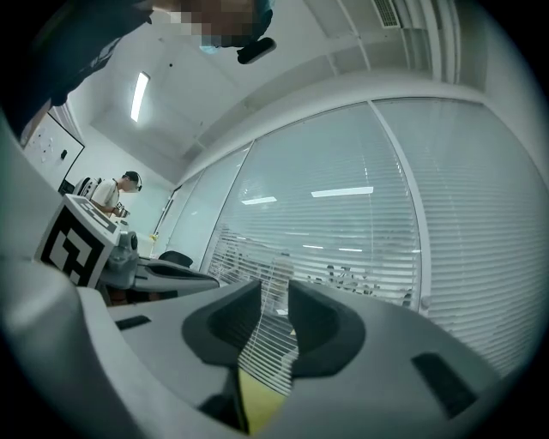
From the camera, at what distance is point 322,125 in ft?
2.40

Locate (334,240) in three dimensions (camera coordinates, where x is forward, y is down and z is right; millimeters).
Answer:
(427, 81, 201)

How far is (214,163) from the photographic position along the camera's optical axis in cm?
156.8

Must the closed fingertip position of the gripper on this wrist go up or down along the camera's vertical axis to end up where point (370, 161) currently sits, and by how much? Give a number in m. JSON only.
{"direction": "up", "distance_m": 0.294}

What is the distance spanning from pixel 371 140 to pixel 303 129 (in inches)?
19.85

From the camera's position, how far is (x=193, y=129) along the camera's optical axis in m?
2.07

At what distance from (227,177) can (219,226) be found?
1.681 ft

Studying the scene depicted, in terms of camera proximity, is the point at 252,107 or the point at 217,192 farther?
the point at 252,107

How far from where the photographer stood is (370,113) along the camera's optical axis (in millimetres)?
557

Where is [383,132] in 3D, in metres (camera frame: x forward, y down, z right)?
(0.464, -0.426, 0.537)

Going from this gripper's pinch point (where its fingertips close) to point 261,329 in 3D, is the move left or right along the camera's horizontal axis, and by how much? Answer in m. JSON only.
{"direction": "left", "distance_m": 0.054}

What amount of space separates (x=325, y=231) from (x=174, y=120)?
3435mm

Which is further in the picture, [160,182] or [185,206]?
[160,182]

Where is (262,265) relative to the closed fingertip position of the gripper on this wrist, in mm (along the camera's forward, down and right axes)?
(434, 156, -56)

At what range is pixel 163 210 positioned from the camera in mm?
2588

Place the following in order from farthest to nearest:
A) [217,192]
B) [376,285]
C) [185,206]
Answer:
1. [185,206]
2. [217,192]
3. [376,285]

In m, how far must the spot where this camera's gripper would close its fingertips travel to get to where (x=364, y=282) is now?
0.37

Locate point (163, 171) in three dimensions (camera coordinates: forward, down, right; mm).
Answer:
(2523, -1166, -2835)

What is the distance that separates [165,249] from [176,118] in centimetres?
260.9

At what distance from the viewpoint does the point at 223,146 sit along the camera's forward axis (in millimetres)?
1718

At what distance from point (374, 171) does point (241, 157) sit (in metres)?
1.08

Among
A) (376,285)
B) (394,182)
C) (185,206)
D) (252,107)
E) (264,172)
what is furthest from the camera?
(252,107)

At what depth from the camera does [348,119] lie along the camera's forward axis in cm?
63.1

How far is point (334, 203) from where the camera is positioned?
482 mm

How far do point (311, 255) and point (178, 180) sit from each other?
3.78m

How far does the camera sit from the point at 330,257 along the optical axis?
40.9 cm
